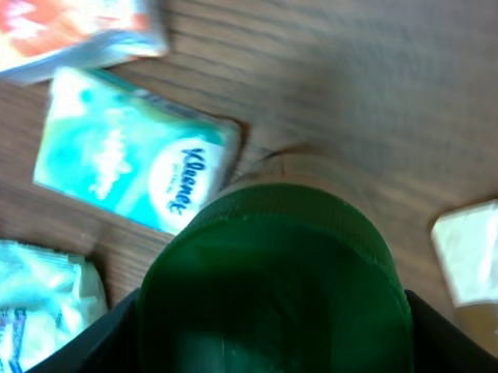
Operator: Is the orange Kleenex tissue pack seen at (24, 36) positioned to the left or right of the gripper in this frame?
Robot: Confirmed: left.
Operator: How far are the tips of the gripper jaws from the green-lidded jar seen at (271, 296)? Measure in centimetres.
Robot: I'd put it at 3.6 cm.
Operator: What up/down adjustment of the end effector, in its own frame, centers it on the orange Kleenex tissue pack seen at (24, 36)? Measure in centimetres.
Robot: It's 7.0 cm up.
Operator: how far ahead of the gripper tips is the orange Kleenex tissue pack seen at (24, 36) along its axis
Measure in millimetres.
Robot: 65 mm ahead.
